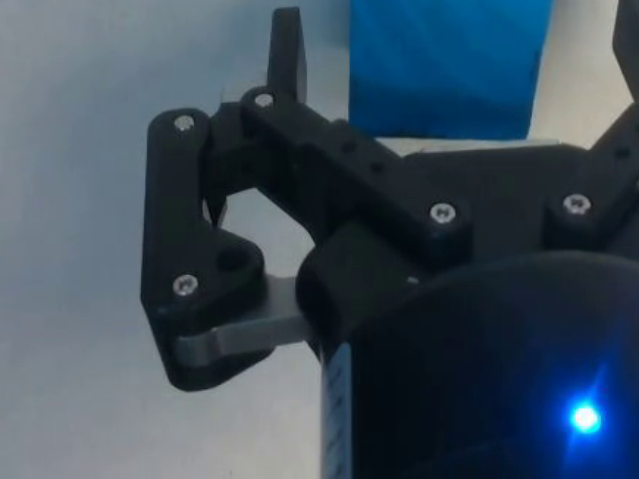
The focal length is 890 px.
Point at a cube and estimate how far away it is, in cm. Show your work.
Position in the image: (451, 16)
Endpoints: (349, 16), (549, 21)
Apparent span = √((549 - 349)² + (21 - 16)²) = 200 px
True span ≈ 4.9 cm
Distance = focal length × true span / apparent span = 890 × 4.9 / 200 = 21.8 cm
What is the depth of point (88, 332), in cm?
36.4
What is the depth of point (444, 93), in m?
0.231
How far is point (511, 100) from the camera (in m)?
0.231
